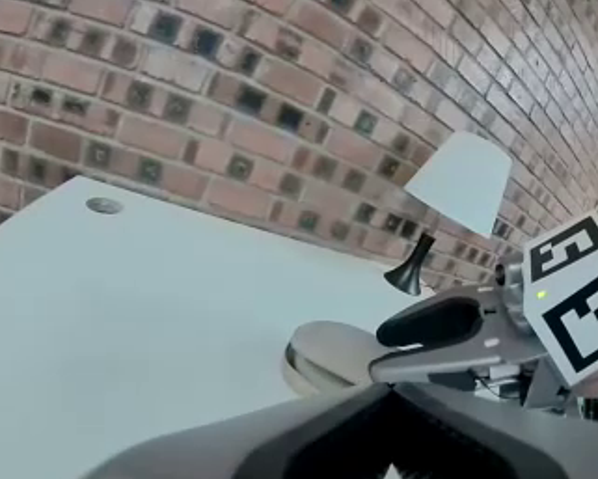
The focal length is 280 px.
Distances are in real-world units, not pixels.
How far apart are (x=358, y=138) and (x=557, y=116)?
71.0 cm

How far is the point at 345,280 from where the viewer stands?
53.7 cm

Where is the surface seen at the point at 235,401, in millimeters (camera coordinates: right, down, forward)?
(-59, 136, 228)

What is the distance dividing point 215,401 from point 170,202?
412 mm

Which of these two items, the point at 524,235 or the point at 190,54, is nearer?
the point at 190,54

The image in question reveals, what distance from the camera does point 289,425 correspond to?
0.07 metres

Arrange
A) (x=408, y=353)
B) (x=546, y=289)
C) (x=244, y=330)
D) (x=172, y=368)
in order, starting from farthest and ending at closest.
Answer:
(x=244, y=330), (x=172, y=368), (x=408, y=353), (x=546, y=289)

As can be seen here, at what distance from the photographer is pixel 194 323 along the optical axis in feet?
0.97

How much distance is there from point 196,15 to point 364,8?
0.992ft

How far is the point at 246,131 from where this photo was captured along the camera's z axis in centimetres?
51.2

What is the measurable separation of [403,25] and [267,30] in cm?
27.1

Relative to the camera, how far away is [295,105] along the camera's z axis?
50.4 cm

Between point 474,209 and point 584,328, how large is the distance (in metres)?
0.42

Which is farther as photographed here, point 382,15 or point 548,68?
point 548,68

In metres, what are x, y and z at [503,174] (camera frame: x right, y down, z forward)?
(0.398, -0.133, 0.449)

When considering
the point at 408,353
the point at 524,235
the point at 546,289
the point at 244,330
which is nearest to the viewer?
the point at 546,289

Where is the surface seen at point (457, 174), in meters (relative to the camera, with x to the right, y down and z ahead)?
(0.290, -0.125, 0.459)

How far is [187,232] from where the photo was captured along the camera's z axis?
18.30 inches

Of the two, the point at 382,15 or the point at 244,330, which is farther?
the point at 382,15

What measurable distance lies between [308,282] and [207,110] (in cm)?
34.8

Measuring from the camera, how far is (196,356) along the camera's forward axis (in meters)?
0.26

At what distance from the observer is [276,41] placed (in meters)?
0.45

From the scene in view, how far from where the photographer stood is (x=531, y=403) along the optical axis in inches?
4.82
